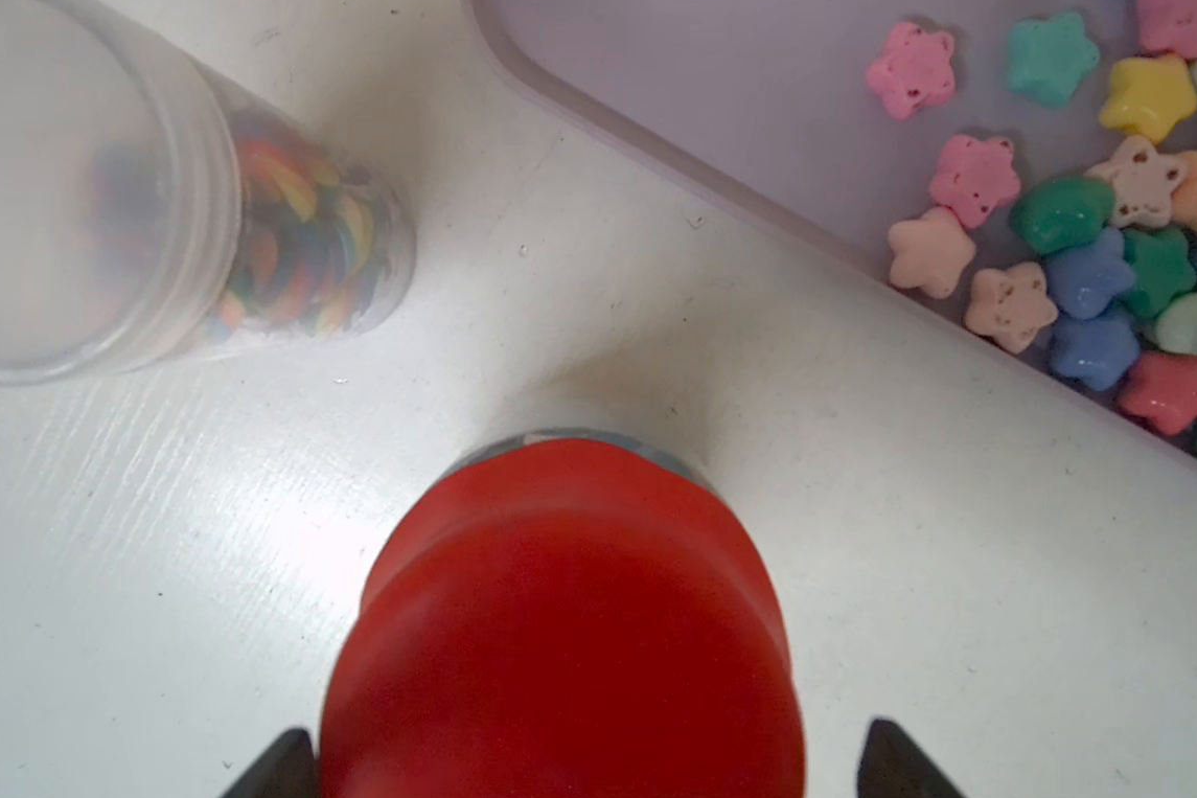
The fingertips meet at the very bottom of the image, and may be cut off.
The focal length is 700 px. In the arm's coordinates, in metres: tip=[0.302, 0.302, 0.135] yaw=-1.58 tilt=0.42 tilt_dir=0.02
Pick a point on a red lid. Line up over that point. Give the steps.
Red lid: pixel (567, 752)
Spot straight below the gripper: (577, 771)
Offset right in the picture ≈ -0.001 m
Offset up in the picture ≈ 0.006 m
Picture right, in the arm's axes = (cos(yaw), sin(yaw)) = (cos(-1.58), sin(-1.58)) = (-0.009, -1.000)
Picture up, in the arm's axes = (-sin(yaw), cos(yaw)) = (1.000, -0.009)
Move = offset right × picture right + offset up × picture up = -0.001 × (-0.009, -1.000) + 0.006 × (1.000, -0.009) = (0.006, 0.001) m
Target = tip + move = (0.302, 0.302) + (0.006, 0.001) = (0.308, 0.303) m
Distance to move = √(0.006² + 0.001²) = 0.006 m
Already lined up (within 0.02 m)? 0.006 < 0.02, so yes
